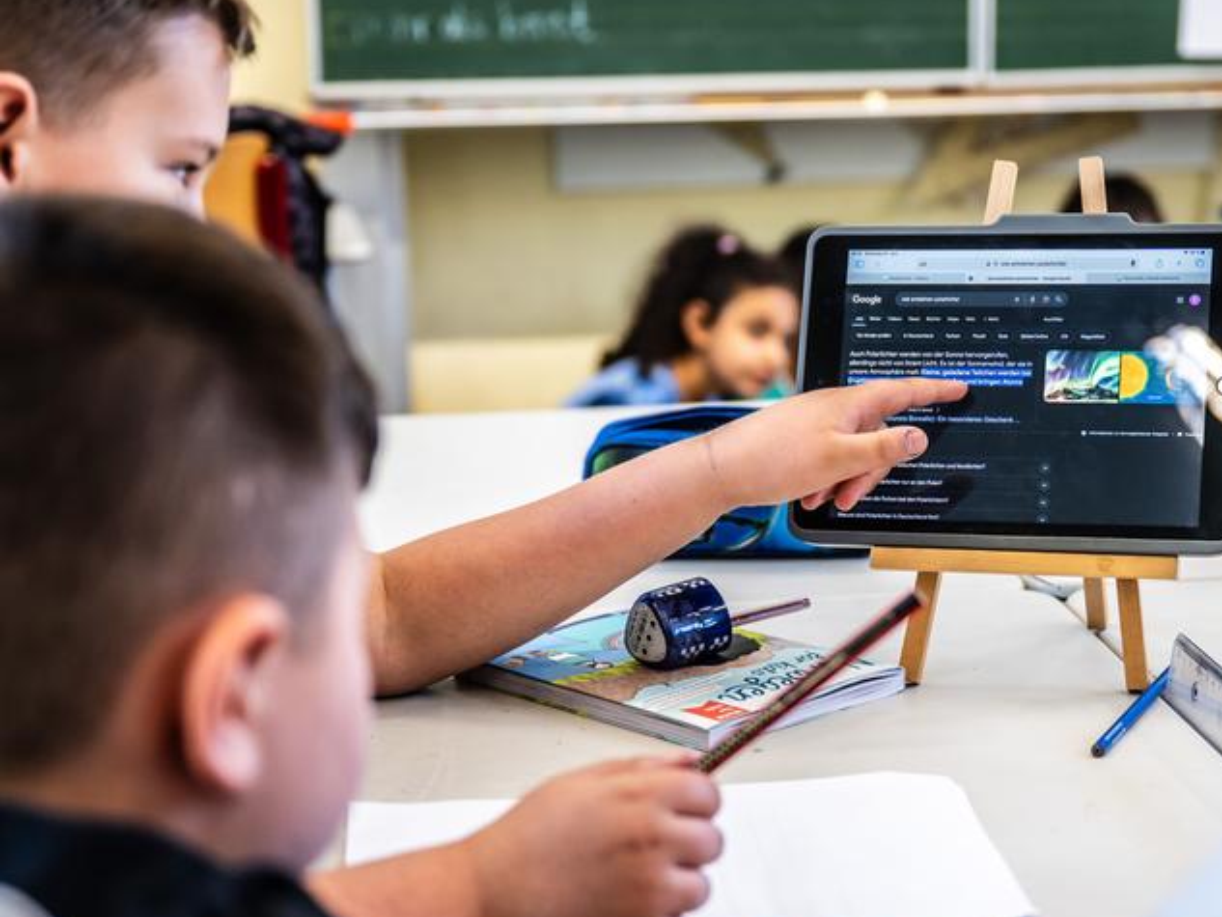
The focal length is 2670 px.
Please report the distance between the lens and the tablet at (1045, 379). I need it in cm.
144.9 cm
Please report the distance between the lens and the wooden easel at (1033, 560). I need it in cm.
145.0 cm
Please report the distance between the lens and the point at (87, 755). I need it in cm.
95.5 cm
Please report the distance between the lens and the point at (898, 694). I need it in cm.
143.7 cm
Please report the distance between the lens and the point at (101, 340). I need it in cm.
93.5 cm
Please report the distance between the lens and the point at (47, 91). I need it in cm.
147.3 cm
